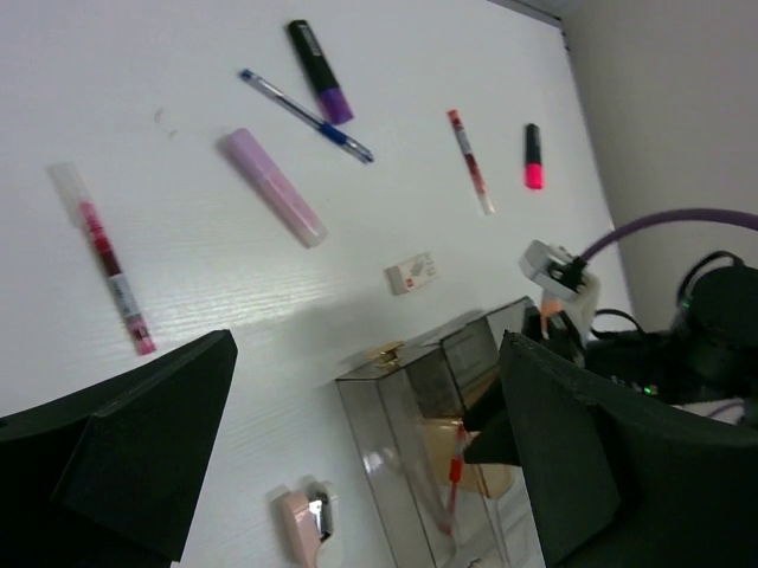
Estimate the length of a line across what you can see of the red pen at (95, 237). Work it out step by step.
Real size: about 14.2 cm
Edge pixels: (60, 164), (152, 352)
Apparent size = sqrt((152 - 60)^2 + (352 - 164)^2) = 209 px
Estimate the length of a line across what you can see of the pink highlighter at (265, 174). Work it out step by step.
Real size: about 11.7 cm
Edge pixels: (232, 133), (320, 243)
Apparent size = sqrt((320 - 232)^2 + (243 - 133)^2) = 141 px
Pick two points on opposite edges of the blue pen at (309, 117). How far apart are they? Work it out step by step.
Real size: about 15.0 cm
Edge pixels: (241, 72), (373, 160)
Apparent size = sqrt((373 - 241)^2 + (160 - 72)^2) = 159 px
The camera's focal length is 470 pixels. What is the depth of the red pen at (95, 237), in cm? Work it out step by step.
Depth = focal length * real size / apparent size = 470 * 14.2 / 209 = 31.9 cm
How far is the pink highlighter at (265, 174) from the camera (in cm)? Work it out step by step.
Depth = focal length * real size / apparent size = 470 * 11.7 / 141 = 39.0 cm
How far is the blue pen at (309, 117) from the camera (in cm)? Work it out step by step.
Depth = focal length * real size / apparent size = 470 * 15.0 / 159 = 44.3 cm
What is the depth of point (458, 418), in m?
0.432
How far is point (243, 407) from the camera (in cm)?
36.5
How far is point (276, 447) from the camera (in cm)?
37.7
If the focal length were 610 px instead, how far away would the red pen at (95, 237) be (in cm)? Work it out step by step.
Depth = focal length * real size / apparent size = 610 * 14.2 / 209 = 41.4 cm
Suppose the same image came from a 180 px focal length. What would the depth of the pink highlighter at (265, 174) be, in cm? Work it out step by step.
Depth = focal length * real size / apparent size = 180 * 11.7 / 141 = 14.9 cm
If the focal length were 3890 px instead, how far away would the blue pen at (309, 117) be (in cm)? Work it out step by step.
Depth = focal length * real size / apparent size = 3890 * 15.0 / 159 = 367.0 cm
